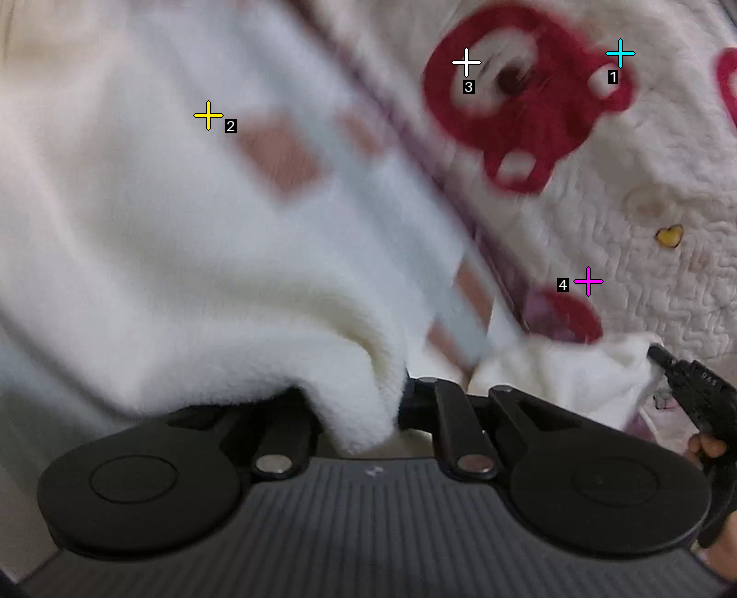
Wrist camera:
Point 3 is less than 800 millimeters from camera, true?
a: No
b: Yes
b

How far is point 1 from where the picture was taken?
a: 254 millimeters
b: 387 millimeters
a

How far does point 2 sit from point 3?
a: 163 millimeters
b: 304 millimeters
b

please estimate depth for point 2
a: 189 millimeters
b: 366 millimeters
a

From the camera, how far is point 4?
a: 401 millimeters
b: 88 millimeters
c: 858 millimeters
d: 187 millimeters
a

